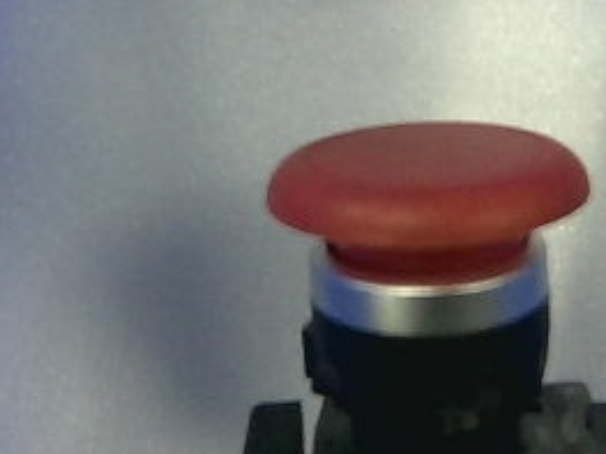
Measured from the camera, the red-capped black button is thirteen centimetres away.
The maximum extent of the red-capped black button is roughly four centimetres.
